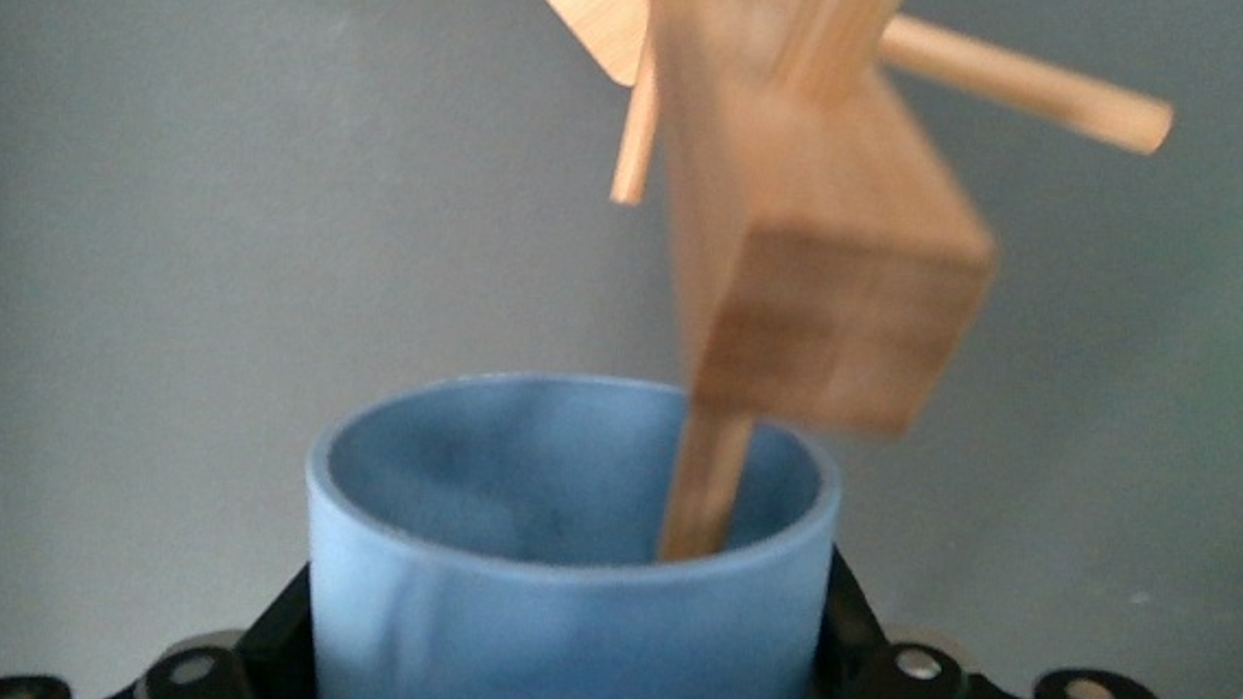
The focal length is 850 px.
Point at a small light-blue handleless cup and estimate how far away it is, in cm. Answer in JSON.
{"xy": [512, 649], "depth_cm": 9.1}
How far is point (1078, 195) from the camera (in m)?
0.457
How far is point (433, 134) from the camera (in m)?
0.442
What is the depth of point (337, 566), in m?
0.103
